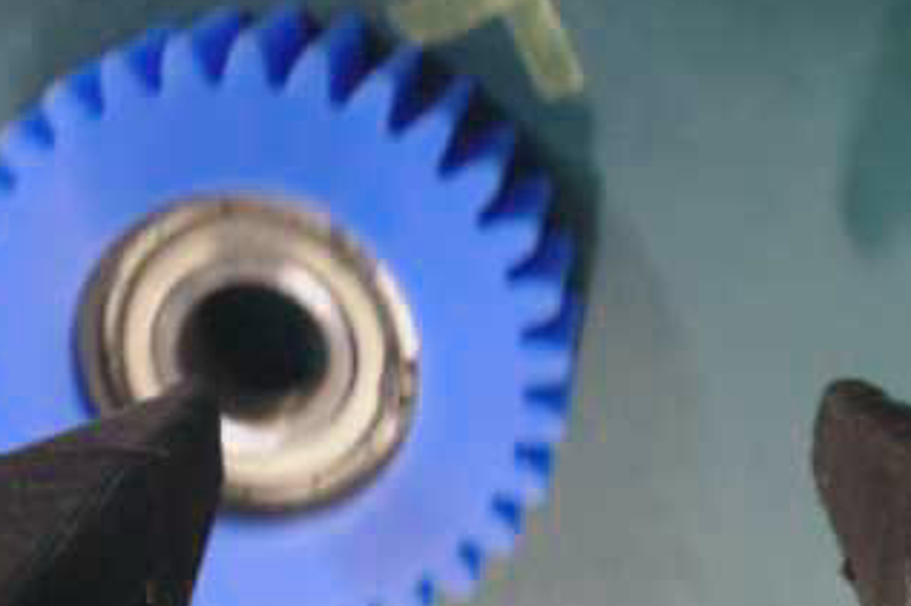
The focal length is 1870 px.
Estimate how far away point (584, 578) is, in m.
0.21
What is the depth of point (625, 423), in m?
0.20
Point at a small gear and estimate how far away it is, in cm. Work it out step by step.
Pixel: (271, 208)
Endpoints: (29, 115), (521, 517)
Size in the image = sqrt((521 - 29)^2 + (517 - 115)^2) = 635 px
Real size ≈ 6.5 cm
Depth = focal length * real size / size in the image = 1870 * 6.5 / 635 = 19.1 cm
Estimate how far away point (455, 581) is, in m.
0.19
